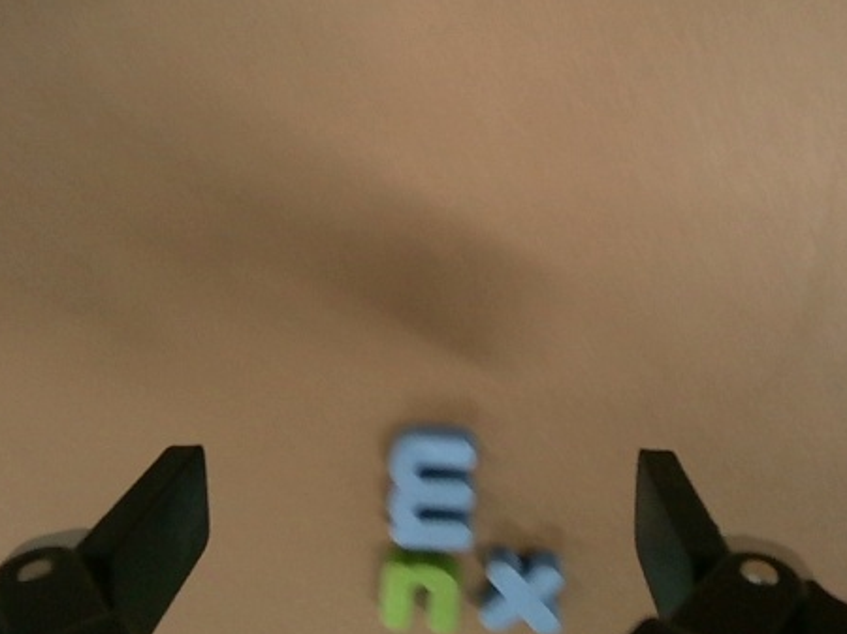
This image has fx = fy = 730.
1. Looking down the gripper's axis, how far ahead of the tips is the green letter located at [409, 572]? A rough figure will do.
Approximately 5cm
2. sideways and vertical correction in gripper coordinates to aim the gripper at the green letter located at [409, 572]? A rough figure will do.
Left 1cm / down 5cm
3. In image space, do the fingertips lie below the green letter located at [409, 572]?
No
